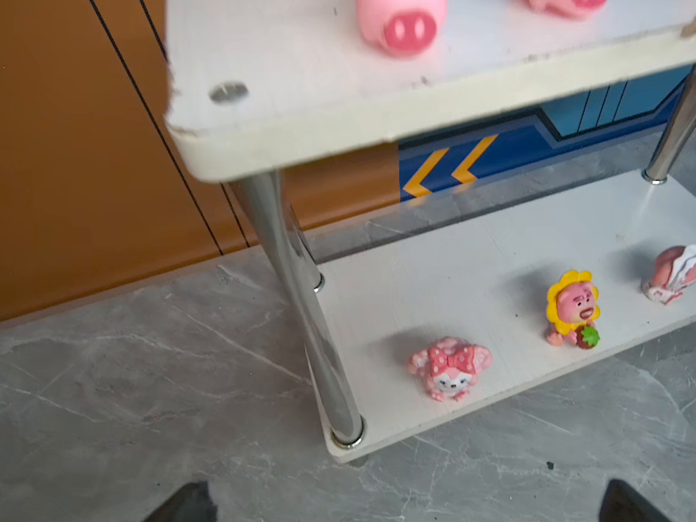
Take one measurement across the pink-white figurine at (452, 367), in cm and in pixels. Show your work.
Physical size ≈ 4.8 cm
Opposite edges: (428, 346), (473, 385)
Size in the image = sqrt((473 - 428)^2 + (385 - 346)^2) = 60 px
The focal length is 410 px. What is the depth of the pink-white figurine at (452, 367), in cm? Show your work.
Distance = focal length * physical size / size in the image = 410 * 4.8 / 60 = 32.8 cm
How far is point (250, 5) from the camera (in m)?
0.174
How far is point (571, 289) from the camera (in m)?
0.363
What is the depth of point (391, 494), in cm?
37.8
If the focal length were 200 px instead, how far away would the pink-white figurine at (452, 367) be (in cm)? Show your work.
Distance = focal length * physical size / size in the image = 200 * 4.8 / 60 = 16.0 cm
